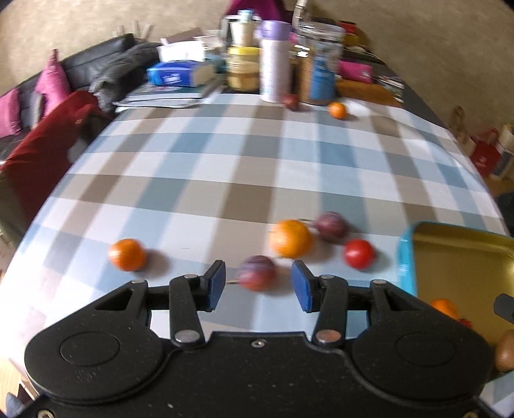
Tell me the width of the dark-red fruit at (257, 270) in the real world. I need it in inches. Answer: ~1.4 inches
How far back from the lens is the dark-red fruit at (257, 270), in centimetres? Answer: ~21.9 centimetres
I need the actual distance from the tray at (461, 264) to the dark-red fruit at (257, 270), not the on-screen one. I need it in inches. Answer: ~11.2 inches
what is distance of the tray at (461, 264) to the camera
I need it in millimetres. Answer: ~239 millimetres
